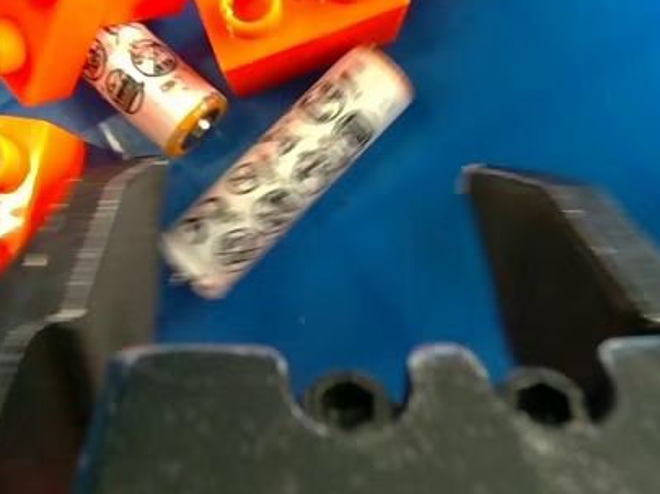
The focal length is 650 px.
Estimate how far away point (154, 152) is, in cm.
12.0
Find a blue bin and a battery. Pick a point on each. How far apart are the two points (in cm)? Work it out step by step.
Blue bin: pixel (616, 54), depth ≈ 11.6 cm
Battery: pixel (341, 114), depth ≈ 10.7 cm
Difference across the image ≈ 5.2 cm
Depth difference = 11.6 − 10.7 = 0.9 cm
Distance = √(difference across the image² + depth difference²) = √(5.2² + 0.9²) = 5.3 cm
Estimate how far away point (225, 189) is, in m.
0.108
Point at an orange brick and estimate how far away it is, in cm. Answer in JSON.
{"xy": [287, 12], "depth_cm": 10.4}
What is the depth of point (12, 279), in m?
0.070
